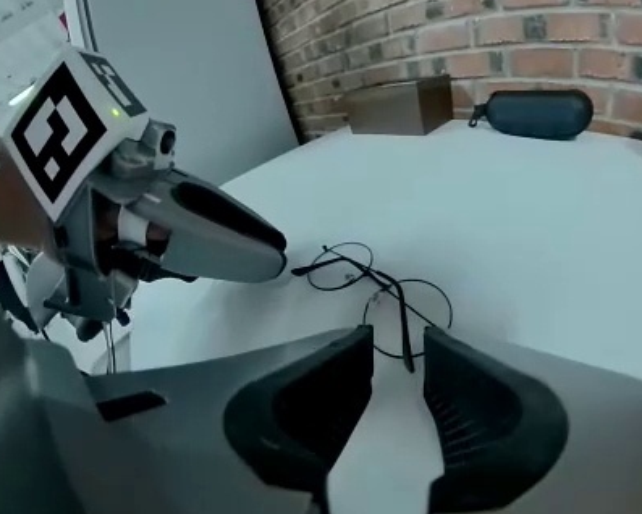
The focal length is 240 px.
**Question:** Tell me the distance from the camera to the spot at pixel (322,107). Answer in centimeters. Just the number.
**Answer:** 71.1

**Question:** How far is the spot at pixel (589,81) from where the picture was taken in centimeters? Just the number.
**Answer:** 15.4

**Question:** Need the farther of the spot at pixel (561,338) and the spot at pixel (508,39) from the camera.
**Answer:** spot at pixel (508,39)

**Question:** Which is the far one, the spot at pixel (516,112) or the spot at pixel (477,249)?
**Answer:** spot at pixel (516,112)

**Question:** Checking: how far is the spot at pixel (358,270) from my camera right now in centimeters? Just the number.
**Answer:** 19.9

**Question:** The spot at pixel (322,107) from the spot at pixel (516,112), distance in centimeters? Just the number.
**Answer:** 62.6

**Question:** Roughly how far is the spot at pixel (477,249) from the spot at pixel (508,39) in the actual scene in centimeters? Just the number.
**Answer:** 38.6

